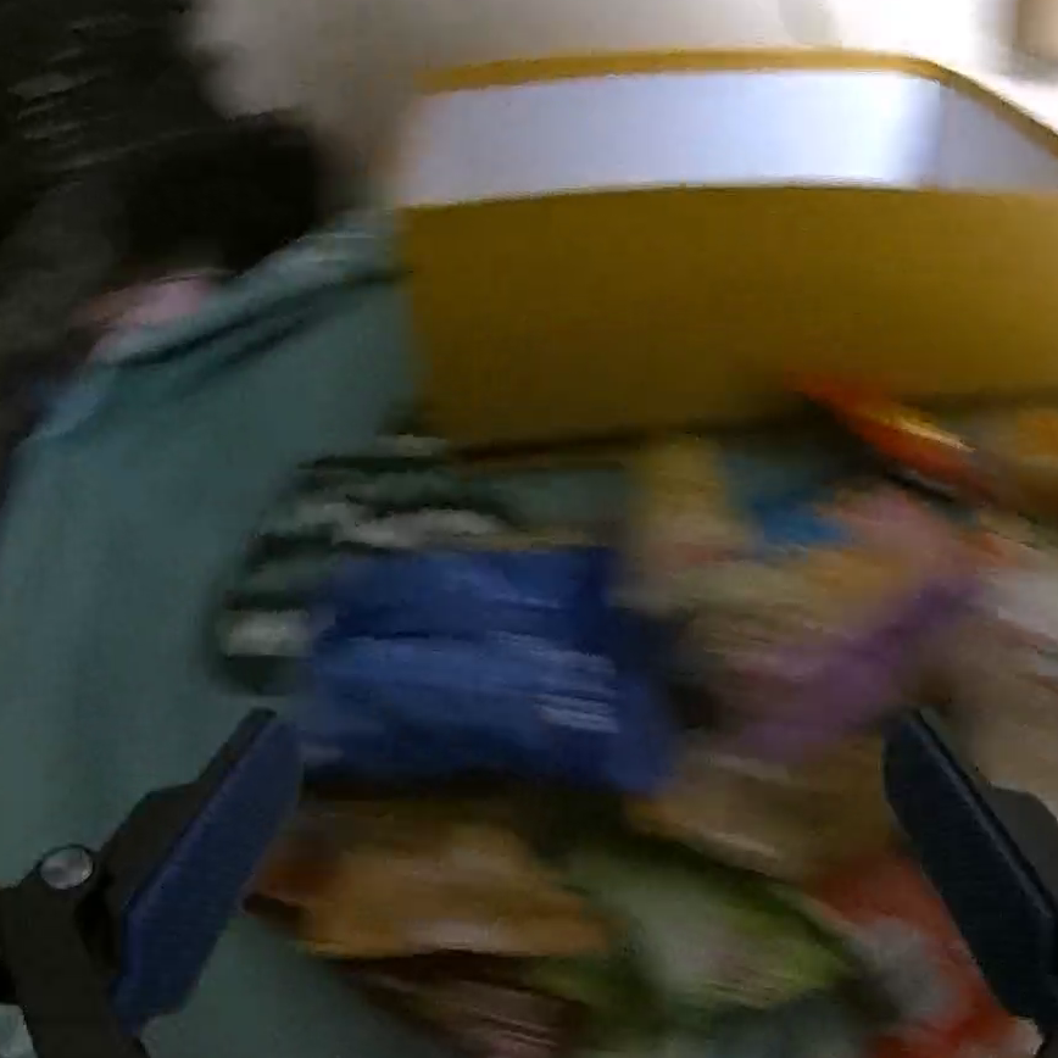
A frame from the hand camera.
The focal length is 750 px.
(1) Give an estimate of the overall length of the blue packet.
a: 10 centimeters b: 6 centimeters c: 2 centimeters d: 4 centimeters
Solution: a
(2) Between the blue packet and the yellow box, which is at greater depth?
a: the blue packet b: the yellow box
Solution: b
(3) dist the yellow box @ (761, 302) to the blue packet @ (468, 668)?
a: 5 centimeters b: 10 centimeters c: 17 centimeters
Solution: c
